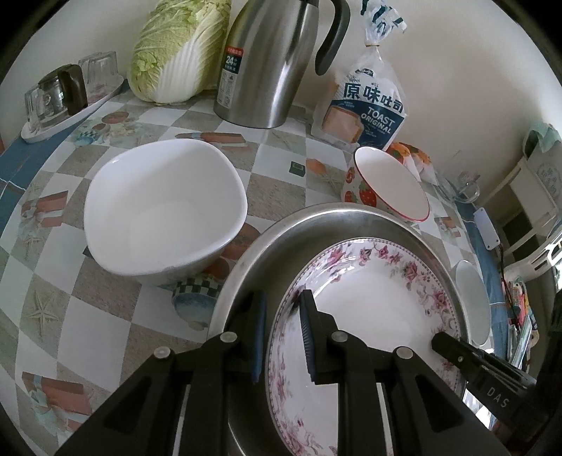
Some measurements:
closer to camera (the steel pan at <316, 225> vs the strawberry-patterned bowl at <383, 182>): steel pan
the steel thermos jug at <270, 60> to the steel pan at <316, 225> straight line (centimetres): 24.0
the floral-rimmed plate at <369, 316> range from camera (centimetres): 15.1
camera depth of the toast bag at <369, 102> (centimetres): 24.7
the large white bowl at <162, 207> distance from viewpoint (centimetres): 18.3
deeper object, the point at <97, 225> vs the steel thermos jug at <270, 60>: steel thermos jug at <270, 60>
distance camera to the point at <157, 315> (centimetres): 13.7
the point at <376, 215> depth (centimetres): 17.0
